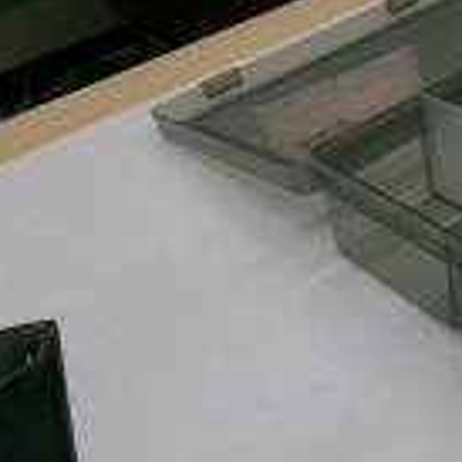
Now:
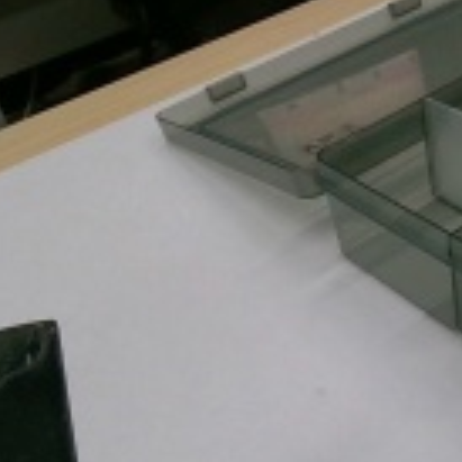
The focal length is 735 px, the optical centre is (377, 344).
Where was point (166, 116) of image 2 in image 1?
[162, 112]
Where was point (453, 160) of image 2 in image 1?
[449, 156]
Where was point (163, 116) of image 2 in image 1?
[159, 111]
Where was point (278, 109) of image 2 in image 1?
[273, 105]
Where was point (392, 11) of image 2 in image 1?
[388, 7]
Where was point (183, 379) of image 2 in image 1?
[178, 376]
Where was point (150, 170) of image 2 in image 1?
[145, 166]
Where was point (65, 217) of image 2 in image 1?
[60, 213]
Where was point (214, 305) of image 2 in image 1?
[209, 301]
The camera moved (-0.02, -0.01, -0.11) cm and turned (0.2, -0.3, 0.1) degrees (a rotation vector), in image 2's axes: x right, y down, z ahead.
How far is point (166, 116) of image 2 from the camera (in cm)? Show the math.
Match in image 1: (162, 112)
Lens distortion: small
With the camera's turn undone = (162, 112) rotated by (-0.2, 0.3, -0.1) degrees = (166, 116)
Disparity in x = 166 - 166 = 0 px, too small to triangulate
Depth ≈ 34.7 cm
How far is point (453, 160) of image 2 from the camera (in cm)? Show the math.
Match in image 1: (449, 156)
Lens distortion: small
With the camera's turn undone = (449, 156) rotated by (-0.2, 0.3, -0.1) degrees = (452, 159)
Disparity in x = 452 - 453 = -1 px, too small to triangulate
Depth ≈ 26.0 cm
